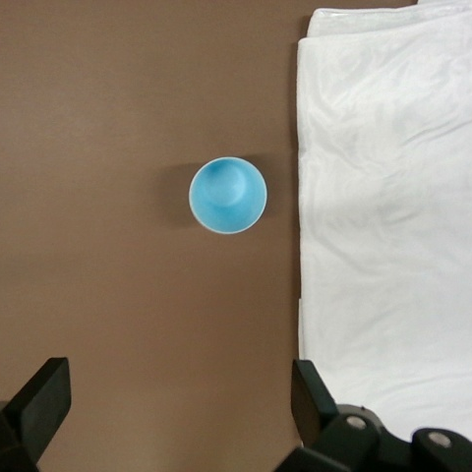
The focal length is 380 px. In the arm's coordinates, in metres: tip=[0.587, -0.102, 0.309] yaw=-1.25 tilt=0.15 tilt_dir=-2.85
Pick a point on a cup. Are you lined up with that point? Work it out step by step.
Cup: at (226, 196)
Spot straight below the gripper: (197, 231)
Error right in the image ≈ 0.037 m
Error up in the image ≈ 0.044 m
Image right, in the arm's axes = (cos(yaw), sin(yaw)) = (cos(-1.25), sin(-1.25)) = (0.315, -0.949)
Image up, in the arm's axes = (-sin(yaw), cos(yaw)) = (0.949, 0.315)
Move = error right · image right + error up · image up = 0.037 · (0.315, -0.949) + 0.044 · (0.949, 0.315) = (0.053, -0.021) m
Goal = tip + move = (0.587, -0.102) + (0.053, -0.021) = (0.640, -0.123) m
Distance to move = √(0.053² + (-0.021)²) = 0.057 m
Lined up (within 0.02 m)? 0.057 ≥ 0.02, so no
